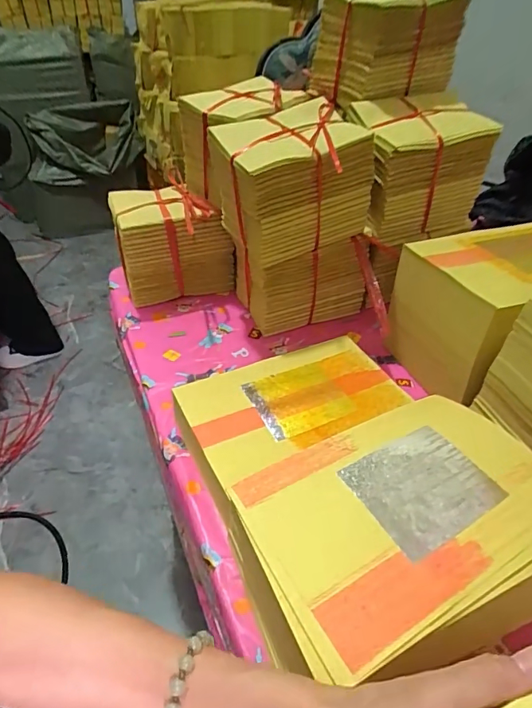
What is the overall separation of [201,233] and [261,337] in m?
0.175

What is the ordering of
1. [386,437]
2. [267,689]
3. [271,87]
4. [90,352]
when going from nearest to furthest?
1. [267,689]
2. [386,437]
3. [271,87]
4. [90,352]

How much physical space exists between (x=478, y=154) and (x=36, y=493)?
132.0 cm

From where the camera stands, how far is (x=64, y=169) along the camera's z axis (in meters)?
2.255

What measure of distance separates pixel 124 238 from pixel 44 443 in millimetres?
999

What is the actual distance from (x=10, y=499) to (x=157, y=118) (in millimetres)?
1600

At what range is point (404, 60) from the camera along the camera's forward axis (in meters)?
0.598

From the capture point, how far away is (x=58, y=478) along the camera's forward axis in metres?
1.348

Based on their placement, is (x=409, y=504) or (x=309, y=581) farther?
(x=409, y=504)

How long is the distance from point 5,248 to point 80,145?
3.969 feet

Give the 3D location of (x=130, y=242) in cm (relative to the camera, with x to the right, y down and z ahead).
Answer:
(-19.1, -15.7, 66.1)

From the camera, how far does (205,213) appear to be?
666mm

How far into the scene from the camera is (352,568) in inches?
12.77

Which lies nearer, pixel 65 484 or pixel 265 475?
pixel 265 475

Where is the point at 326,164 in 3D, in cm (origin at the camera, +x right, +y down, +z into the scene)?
(6.8, -21.1, 52.1)

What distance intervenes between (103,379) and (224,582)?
4.540 feet

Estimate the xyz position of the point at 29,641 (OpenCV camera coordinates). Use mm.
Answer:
(-135, 164, 268)

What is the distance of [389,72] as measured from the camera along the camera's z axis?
607 mm

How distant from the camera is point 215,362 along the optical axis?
24.96 inches

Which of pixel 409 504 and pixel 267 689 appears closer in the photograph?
pixel 267 689

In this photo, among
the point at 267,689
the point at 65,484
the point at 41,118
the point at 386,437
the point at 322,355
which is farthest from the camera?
the point at 41,118

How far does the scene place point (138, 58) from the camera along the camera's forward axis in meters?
2.275

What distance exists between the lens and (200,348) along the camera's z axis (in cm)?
65.5
